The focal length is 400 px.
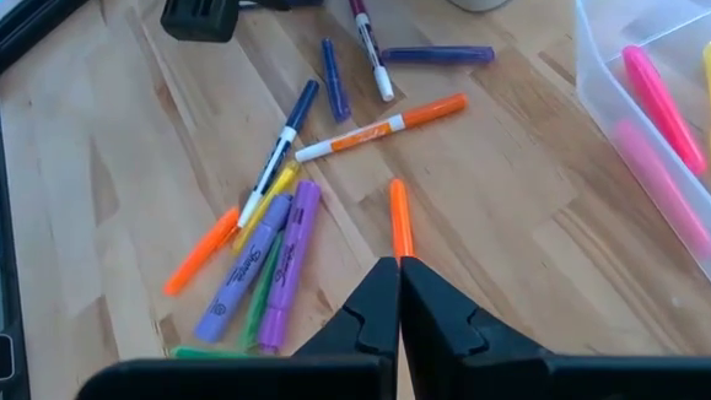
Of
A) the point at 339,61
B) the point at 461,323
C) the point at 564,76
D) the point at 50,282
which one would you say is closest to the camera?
the point at 461,323

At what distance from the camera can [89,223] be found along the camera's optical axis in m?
0.389

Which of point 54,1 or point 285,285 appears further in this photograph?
point 54,1

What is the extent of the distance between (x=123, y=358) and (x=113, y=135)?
0.232m

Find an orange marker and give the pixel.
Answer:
[399,220]

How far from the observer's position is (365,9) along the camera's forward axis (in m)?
0.348

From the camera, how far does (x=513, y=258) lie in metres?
0.240

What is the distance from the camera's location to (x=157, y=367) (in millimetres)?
35

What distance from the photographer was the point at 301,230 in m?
0.285

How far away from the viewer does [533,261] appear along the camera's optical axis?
0.770ft

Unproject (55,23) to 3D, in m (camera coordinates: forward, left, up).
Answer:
(0.548, 0.408, 0.240)

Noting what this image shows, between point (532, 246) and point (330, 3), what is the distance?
283mm

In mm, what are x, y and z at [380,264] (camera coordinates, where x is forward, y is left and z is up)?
(99, -6, -16)

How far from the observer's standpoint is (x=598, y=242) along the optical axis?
22.6 cm

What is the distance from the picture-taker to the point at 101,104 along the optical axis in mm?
450

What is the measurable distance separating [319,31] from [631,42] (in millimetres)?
245

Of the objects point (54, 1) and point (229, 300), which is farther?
point (54, 1)

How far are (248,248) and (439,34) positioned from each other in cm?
22.2
